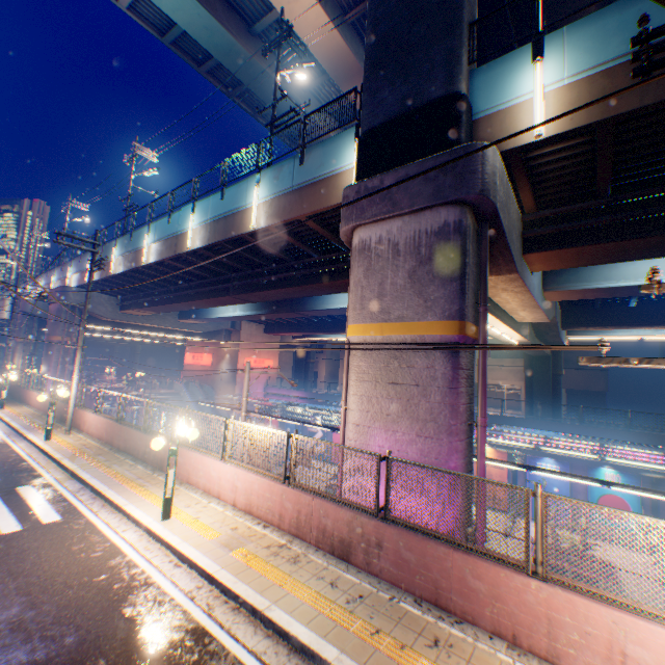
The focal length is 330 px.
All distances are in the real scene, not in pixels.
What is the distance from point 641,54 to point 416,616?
8.58 metres

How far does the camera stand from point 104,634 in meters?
4.84

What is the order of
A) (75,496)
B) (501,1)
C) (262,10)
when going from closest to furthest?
(75,496) → (501,1) → (262,10)

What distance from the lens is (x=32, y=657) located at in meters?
4.41

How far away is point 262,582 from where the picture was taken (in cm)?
589

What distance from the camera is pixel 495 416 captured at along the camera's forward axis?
1029 inches

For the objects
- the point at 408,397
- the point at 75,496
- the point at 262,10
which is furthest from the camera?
the point at 262,10

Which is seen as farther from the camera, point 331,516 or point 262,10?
point 262,10

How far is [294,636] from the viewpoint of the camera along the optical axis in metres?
4.79

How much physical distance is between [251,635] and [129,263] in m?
22.2

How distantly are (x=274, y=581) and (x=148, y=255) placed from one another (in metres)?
19.3

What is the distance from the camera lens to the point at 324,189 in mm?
11562

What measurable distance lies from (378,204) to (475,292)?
11.5ft

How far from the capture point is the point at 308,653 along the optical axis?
4.61 meters

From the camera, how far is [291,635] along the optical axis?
4820mm

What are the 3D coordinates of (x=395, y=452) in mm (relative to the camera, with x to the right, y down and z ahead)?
(1518, 2899, 8031)

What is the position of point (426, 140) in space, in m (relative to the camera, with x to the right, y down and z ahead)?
(2.40, -4.90, 8.50)

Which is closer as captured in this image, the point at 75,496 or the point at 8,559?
the point at 8,559

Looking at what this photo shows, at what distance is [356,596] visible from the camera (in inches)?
223

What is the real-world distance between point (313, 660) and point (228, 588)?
1.96m

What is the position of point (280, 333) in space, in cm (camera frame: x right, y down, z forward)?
(-650, 6, 4119)

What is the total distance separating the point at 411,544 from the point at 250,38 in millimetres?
27644

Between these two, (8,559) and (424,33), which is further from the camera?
(424,33)
